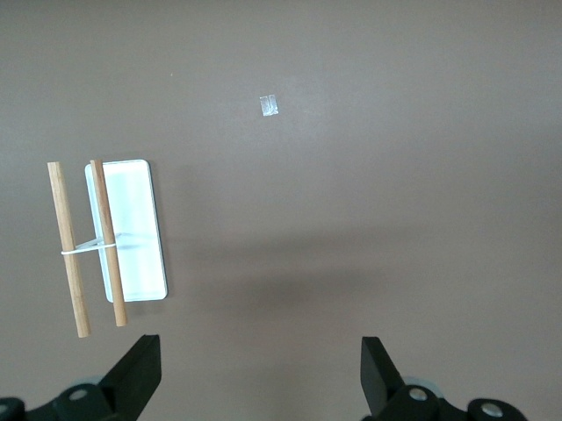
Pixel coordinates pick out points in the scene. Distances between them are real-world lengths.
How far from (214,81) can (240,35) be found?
0.260 feet

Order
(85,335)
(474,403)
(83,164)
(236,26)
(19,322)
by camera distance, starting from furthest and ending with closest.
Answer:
(19,322), (83,164), (236,26), (85,335), (474,403)

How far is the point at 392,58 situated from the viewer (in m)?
0.52

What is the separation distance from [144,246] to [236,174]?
0.20 metres

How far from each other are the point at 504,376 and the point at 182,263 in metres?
0.59

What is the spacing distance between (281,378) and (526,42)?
0.67 meters

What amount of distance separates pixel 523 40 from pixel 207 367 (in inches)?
29.10

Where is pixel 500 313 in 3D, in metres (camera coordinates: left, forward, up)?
(-0.368, 0.572, -0.169)

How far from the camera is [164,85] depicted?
0.54 metres

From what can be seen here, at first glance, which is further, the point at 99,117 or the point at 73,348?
the point at 73,348

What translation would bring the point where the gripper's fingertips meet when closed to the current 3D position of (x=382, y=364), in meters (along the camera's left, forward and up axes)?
(-0.046, -0.042, 0.008)

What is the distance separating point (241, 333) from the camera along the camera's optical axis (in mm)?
597

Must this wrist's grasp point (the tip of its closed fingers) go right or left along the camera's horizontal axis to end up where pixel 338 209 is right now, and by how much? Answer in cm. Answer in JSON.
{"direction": "right", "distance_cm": 10.0}

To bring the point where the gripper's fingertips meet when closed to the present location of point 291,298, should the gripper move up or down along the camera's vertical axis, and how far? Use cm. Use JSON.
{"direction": "down", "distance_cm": 8.2}

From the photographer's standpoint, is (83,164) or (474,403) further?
(83,164)

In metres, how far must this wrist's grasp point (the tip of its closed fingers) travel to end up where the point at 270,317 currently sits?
0.44

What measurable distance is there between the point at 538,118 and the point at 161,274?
25.91 inches

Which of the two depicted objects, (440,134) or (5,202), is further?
(5,202)

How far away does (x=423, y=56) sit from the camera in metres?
0.52

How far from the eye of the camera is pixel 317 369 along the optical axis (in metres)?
0.60

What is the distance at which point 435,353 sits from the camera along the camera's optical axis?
58.7 centimetres

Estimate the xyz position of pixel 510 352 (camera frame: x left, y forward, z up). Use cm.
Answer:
(-39.1, 58.1, -23.8)

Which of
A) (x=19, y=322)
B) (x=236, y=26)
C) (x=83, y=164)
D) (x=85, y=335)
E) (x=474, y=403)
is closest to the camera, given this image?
(x=474, y=403)

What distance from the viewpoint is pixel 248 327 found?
59.4 centimetres

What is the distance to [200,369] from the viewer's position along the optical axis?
611mm

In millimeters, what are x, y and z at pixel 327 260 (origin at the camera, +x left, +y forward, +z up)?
(-73, 570, -78)

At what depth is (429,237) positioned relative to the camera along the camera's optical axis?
0.56 m
